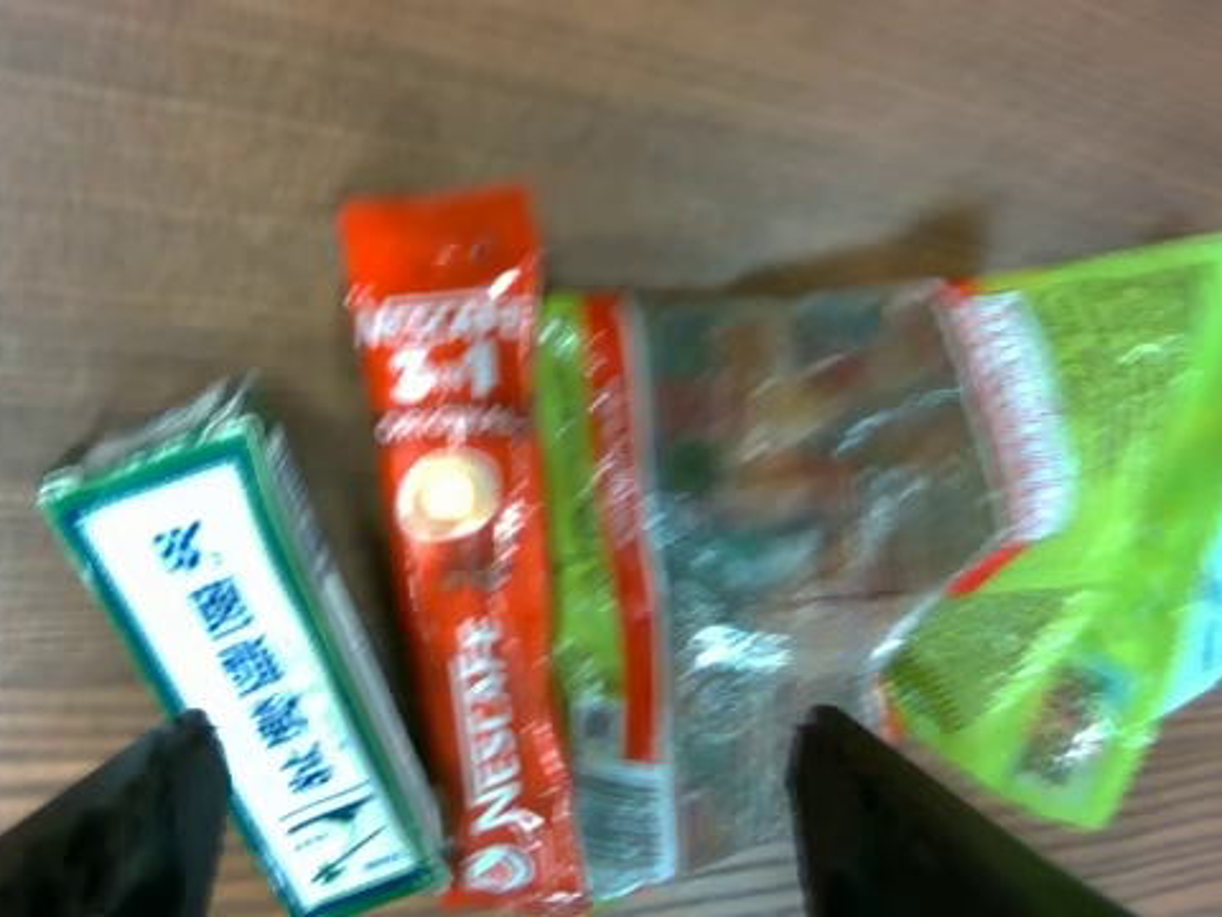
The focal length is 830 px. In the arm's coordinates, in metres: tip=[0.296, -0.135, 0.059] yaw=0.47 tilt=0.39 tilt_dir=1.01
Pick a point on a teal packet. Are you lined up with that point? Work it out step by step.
Teal packet: pixel (174, 505)
Where the gripper would land: (395, 558)
Gap right in the image ≈ -0.036 m
Gap up in the image ≈ 0.020 m
Image right, in the arm's axes = (cos(yaw), sin(yaw)) = (cos(0.47), sin(0.47)) = (0.892, 0.453)
Image up, in the arm's axes = (-sin(yaw), cos(yaw)) = (-0.453, 0.892)
Move = gap right * image right + gap up * image up = -0.036 * (0.892, 0.453) + 0.020 * (-0.453, 0.892) = (-0.041, 0.002) m
Goal = tip + move = (0.296, -0.135) + (-0.041, 0.002) = (0.255, -0.133) m
Distance to move = sqrt((-0.041)^2 + 0.002^2) = 0.041 m
Lined up (within 0.02 m)? 0.041 >= 0.02, so no
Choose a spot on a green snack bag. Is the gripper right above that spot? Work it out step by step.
Green snack bag: pixel (1113, 347)
Where the gripper would land: (395, 558)
Gap right in the image ≈ 0.136 m
Gap up in the image ≈ 0.038 m
Image right, in the arm's axes = (cos(yaw), sin(yaw)) = (cos(0.47), sin(0.47)) = (0.892, 0.453)
Image up, in the arm's axes = (-sin(yaw), cos(yaw)) = (-0.453, 0.892)
Move = gap right * image right + gap up * image up = 0.136 * (0.892, 0.453) + 0.038 * (-0.453, 0.892) = (0.104, 0.096) m
Goal = tip + move = (0.296, -0.135) + (0.104, 0.096) = (0.400, -0.039) m
Distance to move = sqrt(0.104^2 + 0.096^2) = 0.142 m
Lined up (within 0.02 m)? 0.142 >= 0.02, so no
